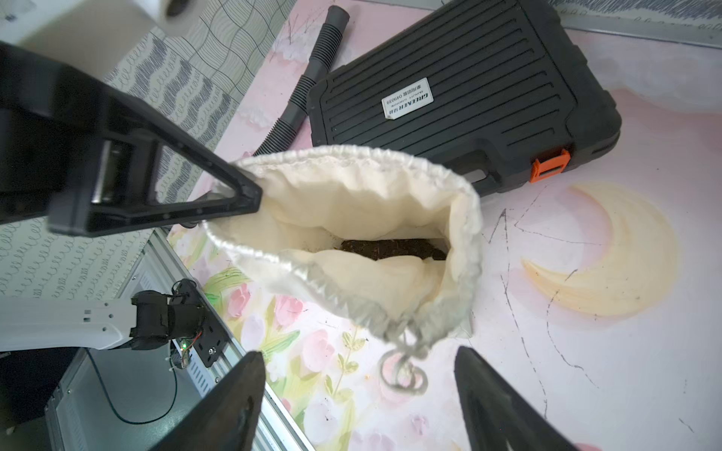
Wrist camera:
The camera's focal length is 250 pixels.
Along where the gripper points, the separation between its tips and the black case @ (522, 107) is 26.3 centimetres.
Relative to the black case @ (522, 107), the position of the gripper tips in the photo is lower.
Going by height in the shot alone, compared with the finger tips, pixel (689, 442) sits lower.
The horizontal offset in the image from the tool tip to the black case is 19.3 centimetres right.
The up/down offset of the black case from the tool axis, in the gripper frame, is 6.6 centimetres up.
